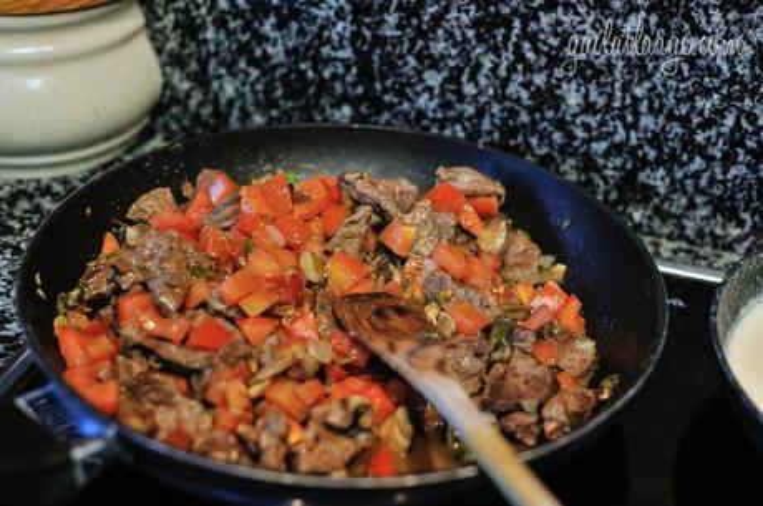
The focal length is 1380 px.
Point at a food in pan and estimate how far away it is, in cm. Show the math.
Position in the image: (279, 342)
Edge pixels: (60, 317), (583, 327)
Size in pixels = sqrt((583 - 60)^2 + (327 - 317)^2) = 523 px
Actual size: about 22.8 cm
Depth = focal length * actual size / size in pixels = 1380 * 22.8 / 523 = 60.2 cm
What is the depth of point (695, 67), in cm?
67.2
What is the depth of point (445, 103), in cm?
72.7
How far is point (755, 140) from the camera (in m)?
0.683
